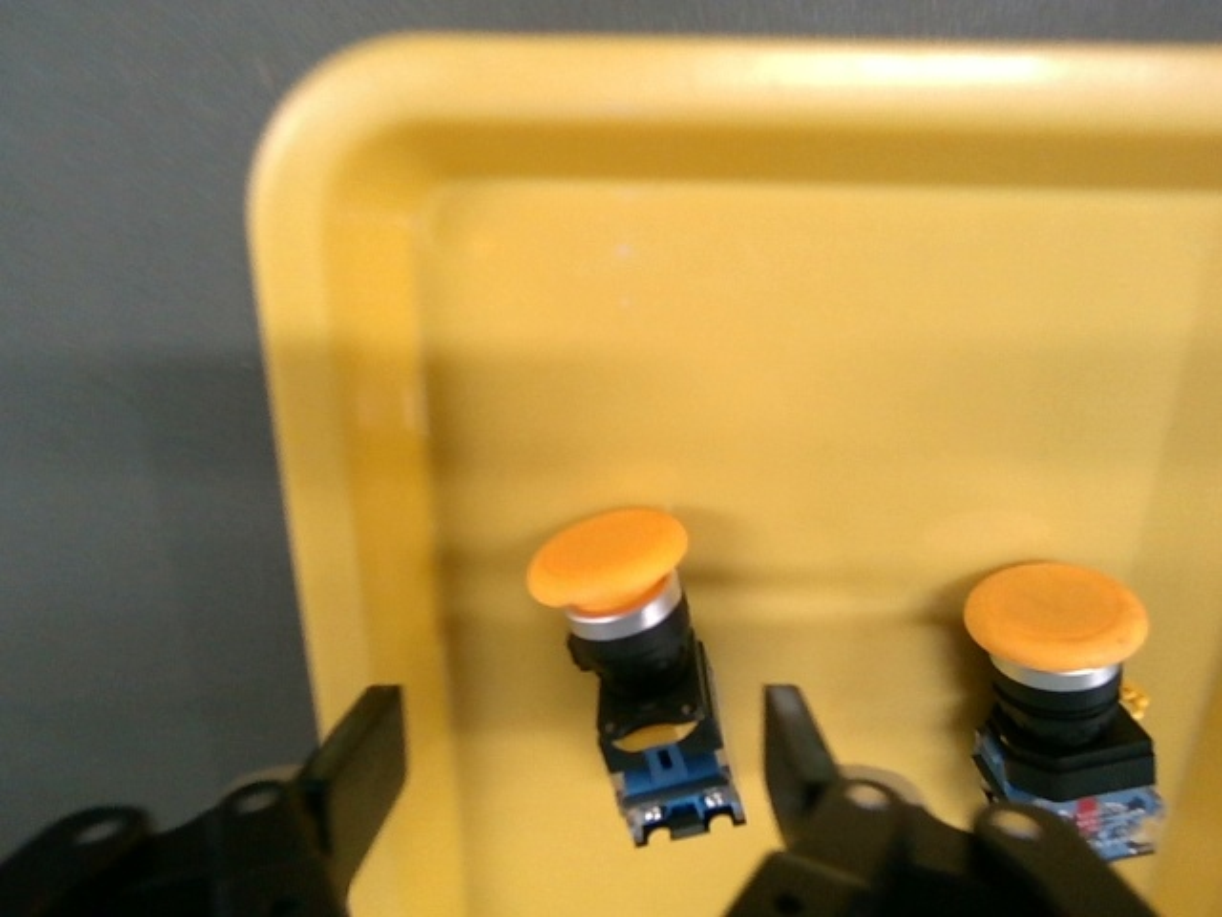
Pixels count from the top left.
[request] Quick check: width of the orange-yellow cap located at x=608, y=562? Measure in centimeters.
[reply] 3.7 cm.
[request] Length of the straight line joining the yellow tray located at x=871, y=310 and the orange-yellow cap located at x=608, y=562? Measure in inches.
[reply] 3.5 in.
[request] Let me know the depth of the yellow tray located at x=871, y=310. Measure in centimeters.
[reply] 17.9 cm.
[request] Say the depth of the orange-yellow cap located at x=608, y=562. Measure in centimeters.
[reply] 17.0 cm.
